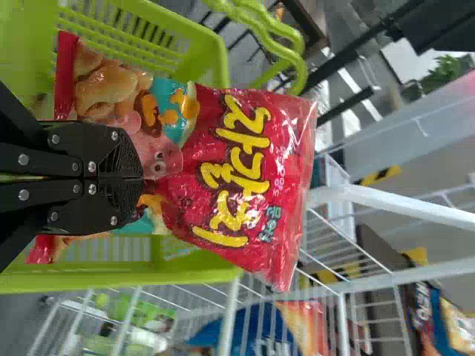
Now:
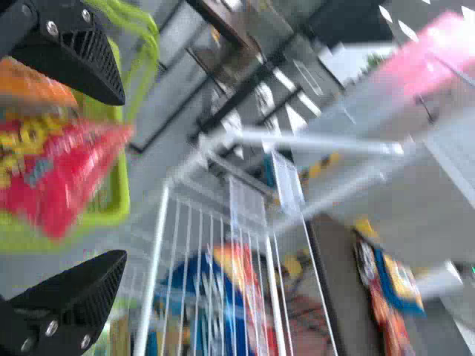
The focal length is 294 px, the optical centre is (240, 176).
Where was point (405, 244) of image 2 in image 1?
[463, 284]
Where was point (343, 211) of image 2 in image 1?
[395, 234]
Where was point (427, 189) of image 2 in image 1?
out of view
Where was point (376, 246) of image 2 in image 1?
[433, 283]
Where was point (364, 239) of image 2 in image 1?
hidden
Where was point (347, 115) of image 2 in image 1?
[419, 127]
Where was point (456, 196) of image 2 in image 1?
out of view
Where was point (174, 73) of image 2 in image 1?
[233, 56]
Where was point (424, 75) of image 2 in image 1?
out of view
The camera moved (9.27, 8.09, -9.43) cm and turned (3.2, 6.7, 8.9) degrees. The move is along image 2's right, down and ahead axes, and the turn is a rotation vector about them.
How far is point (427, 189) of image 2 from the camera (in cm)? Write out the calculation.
In image 1: out of view, so can't triangulate
Depth by eye ~ 147.6 cm
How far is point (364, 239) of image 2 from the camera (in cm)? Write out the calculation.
In image 1: hidden, so can't triangulate
Depth by eye ~ 146.9 cm
